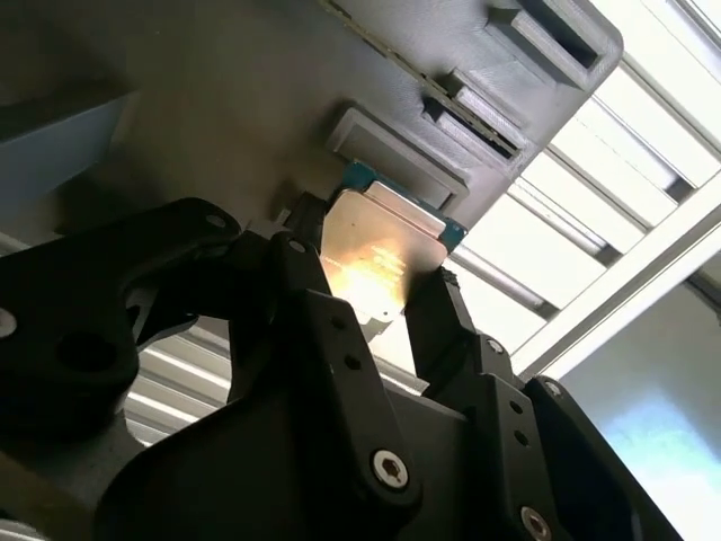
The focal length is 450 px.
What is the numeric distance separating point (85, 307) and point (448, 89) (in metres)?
0.135

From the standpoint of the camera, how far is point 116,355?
0.064m

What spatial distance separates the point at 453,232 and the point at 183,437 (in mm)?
103

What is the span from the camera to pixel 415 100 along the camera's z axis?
0.168 metres

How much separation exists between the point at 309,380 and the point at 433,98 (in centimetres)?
12.8

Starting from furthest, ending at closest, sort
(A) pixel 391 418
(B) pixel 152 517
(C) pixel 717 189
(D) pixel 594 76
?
1. (C) pixel 717 189
2. (D) pixel 594 76
3. (A) pixel 391 418
4. (B) pixel 152 517

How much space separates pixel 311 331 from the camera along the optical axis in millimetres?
81

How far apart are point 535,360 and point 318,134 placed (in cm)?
17.1

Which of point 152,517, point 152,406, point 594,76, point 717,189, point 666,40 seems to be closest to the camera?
point 152,517

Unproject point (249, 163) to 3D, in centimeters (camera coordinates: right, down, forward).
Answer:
(-4.5, -4.3, 18.0)

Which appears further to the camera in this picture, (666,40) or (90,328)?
(666,40)

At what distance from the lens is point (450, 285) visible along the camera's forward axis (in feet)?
0.470

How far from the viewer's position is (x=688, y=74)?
0.565ft

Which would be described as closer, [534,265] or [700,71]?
[700,71]

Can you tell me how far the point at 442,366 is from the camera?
128 millimetres

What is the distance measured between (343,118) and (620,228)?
140 millimetres

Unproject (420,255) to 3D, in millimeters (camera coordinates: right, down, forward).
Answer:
(20, -5, 146)

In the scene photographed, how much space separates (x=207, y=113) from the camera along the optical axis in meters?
0.170

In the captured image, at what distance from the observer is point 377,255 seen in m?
0.144

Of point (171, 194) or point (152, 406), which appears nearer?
point (171, 194)

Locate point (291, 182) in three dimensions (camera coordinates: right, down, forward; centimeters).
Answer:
(-2.8, -3.6, 18.4)

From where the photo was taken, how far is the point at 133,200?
0.617ft

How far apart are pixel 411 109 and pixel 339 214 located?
0.061 meters
